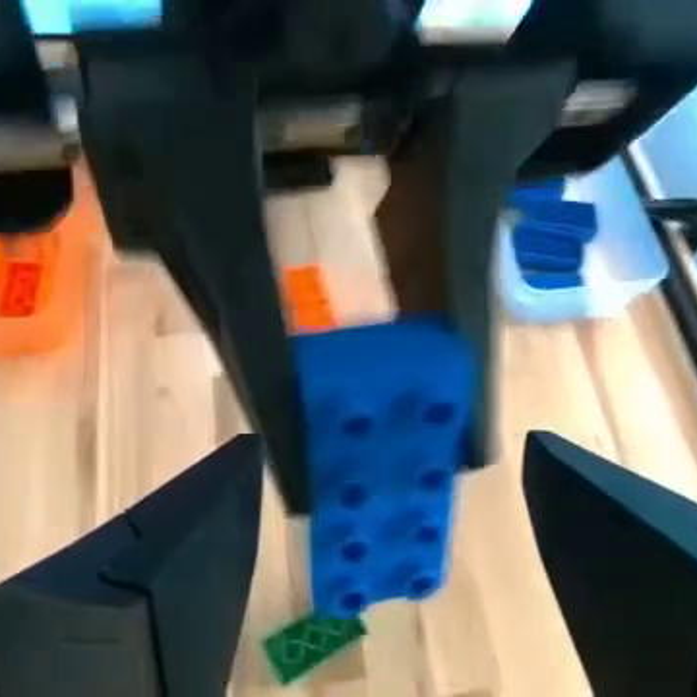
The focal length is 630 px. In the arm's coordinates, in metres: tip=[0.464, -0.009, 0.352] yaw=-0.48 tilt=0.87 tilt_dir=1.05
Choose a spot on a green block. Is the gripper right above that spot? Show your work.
Green block: at (310, 639)
Spot straight below the gripper: (391, 481)
Offset right in the picture ≈ -0.010 m
Offset up in the picture ≈ -0.003 m
Picture right, in the arm's axes = (cos(yaw), sin(yaw)) = (cos(-0.48), sin(-0.48)) = (0.887, -0.462)
Picture up, in the arm's axes = (-sin(yaw), cos(yaw)) = (0.462, 0.887)
Move = offset right × picture right + offset up × picture up = -0.010 × (0.887, -0.462) + (-0.003) × (0.462, 0.887) = (-0.010, 0.002) m
New position = tip + move = (0.464, -0.009) + (-0.010, 0.002) = (0.454, -0.007) m
Distance to move = √((-0.010)² + 0.002²) = 0.010 m
Lined up (within 0.02 m)? 0.010 < 0.02, so yes
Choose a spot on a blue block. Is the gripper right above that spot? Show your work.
Blue block: at (388, 376)
Spot straight below the gripper: (391, 481)
Offset right in the picture ≈ -0.002 m
Offset up in the picture ≈ 0.014 m
Picture right, in the arm's axes = (cos(yaw), sin(yaw)) = (cos(-0.48), sin(-0.48)) = (0.887, -0.462)
Picture up, in the arm's axes = (-sin(yaw), cos(yaw)) = (0.462, 0.887)
Move = offset right × picture right + offset up × picture up = -0.002 × (0.887, -0.462) + 0.014 × (0.462, 0.887) = (0.005, 0.013) m
New position = tip + move = (0.464, -0.009) + (0.005, 0.013) = (0.469, 0.004) m
Distance to move = √(0.005² + 0.013²) = 0.014 m
Lined up (within 0.02 m)? 0.014 < 0.02, so yes
